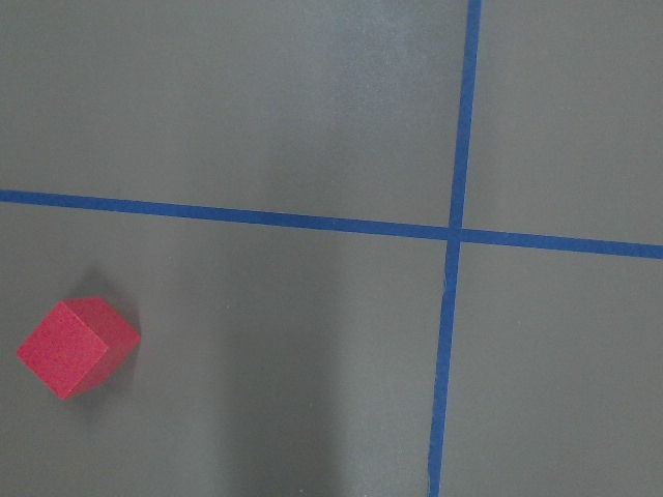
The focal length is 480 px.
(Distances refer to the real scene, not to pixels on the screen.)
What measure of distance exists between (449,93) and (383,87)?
0.05 m

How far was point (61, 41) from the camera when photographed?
39.1 cm

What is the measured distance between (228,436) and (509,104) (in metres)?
0.34

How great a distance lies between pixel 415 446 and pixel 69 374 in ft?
0.84

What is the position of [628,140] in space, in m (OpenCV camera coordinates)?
(0.225, -0.081, 0.361)

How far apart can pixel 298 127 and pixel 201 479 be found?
0.29 m

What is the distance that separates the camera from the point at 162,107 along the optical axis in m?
0.38

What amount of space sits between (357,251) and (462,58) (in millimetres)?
170

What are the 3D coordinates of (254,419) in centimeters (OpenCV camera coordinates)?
(-6.0, 13.5, 37.3)

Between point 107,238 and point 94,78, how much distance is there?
132 mm

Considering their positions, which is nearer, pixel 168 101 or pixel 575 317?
pixel 575 317

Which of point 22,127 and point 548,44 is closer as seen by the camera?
point 548,44

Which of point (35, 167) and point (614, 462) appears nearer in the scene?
point (614, 462)

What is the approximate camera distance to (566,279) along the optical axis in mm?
362

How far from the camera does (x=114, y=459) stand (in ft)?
1.24

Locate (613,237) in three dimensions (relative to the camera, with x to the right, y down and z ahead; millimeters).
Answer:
(213, -7, 360)

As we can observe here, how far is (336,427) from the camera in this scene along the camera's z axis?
14.54 inches

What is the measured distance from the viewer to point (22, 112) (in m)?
0.39

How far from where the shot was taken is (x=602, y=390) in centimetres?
35.8

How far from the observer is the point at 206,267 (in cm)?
37.9

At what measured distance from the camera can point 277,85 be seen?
1.243 feet
